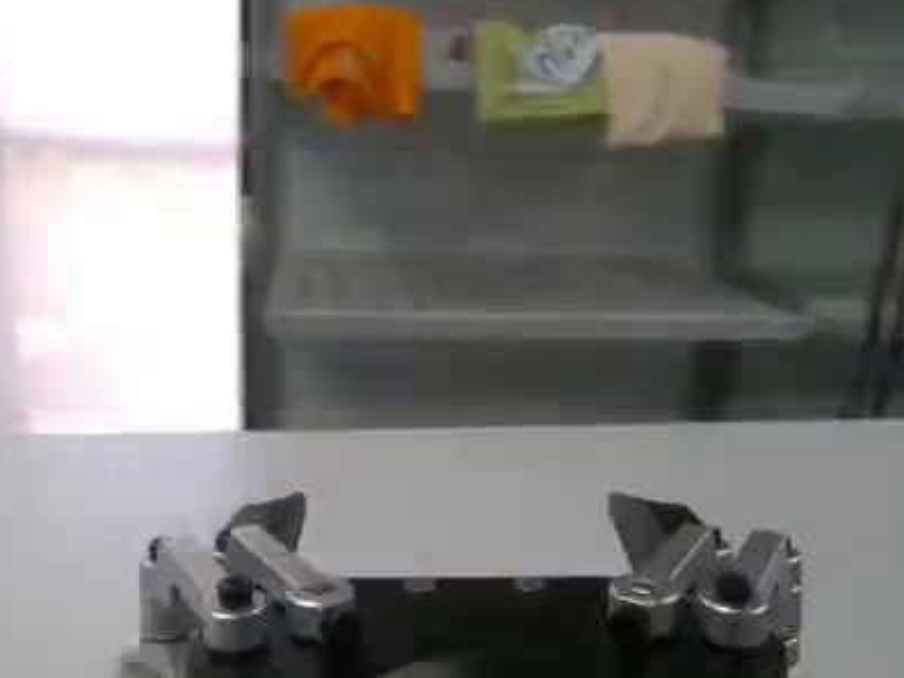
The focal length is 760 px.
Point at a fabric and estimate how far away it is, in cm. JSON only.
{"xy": [354, 51], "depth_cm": 101.4}
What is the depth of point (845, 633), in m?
0.383
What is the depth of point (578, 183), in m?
1.514
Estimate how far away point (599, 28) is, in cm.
147.5
